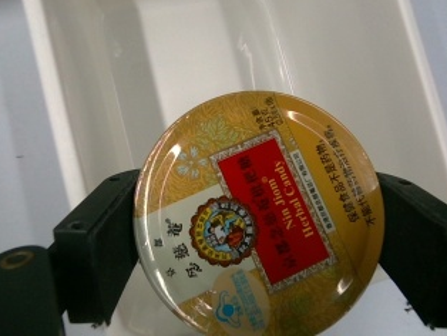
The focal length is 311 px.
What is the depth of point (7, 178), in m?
0.234
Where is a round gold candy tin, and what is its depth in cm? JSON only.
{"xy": [259, 214], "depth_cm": 8.0}
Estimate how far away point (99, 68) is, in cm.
24.9
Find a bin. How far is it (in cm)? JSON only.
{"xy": [221, 59], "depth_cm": 27.2}
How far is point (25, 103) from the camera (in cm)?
24.1
